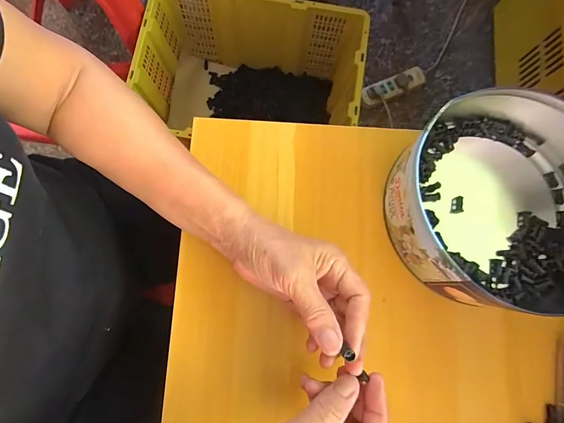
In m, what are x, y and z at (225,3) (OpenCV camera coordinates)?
(-0.128, -0.463, 0.735)

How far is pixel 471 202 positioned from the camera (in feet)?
1.454

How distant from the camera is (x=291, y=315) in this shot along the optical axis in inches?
12.71

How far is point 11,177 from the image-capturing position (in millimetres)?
192

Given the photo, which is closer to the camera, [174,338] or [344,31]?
[174,338]

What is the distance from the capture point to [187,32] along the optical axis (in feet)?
2.715

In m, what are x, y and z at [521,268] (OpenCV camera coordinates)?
(0.234, 0.056, 0.333)

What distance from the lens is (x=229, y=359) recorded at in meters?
0.320

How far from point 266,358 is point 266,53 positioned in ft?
2.563

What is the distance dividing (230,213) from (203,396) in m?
0.178

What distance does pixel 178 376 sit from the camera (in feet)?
1.032

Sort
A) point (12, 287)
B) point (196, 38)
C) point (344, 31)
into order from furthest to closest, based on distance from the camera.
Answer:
point (196, 38), point (344, 31), point (12, 287)

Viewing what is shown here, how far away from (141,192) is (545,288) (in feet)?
1.308

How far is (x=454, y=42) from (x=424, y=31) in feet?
0.326

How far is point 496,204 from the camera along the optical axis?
427mm

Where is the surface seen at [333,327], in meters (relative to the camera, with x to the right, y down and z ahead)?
(0.038, 0.088, 0.250)

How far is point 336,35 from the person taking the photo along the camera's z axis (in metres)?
0.778

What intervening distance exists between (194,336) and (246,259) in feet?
0.361

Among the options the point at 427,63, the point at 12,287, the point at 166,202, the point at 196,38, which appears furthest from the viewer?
the point at 427,63

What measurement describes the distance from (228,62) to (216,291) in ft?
2.499

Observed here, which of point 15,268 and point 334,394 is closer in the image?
point 15,268

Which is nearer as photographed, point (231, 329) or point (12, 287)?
point (12, 287)

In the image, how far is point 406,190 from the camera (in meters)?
0.294
